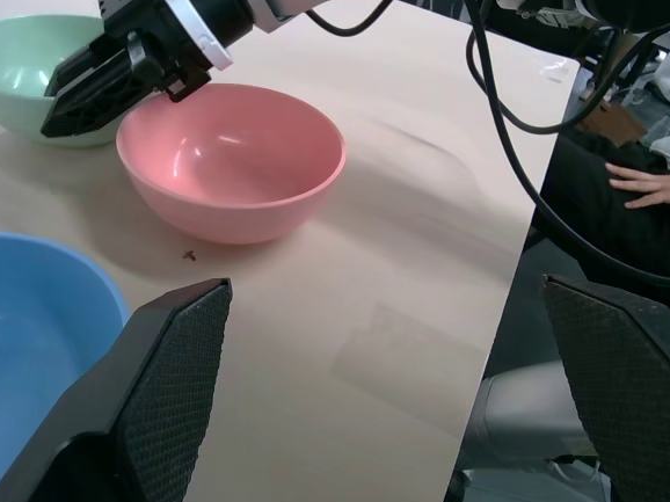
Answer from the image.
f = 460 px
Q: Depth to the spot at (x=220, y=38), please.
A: 25.9 centimetres
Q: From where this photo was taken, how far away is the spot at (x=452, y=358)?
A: 25.5 centimetres
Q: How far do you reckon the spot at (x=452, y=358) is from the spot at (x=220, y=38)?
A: 22.3 centimetres
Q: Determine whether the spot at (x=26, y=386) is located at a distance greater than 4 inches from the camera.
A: yes
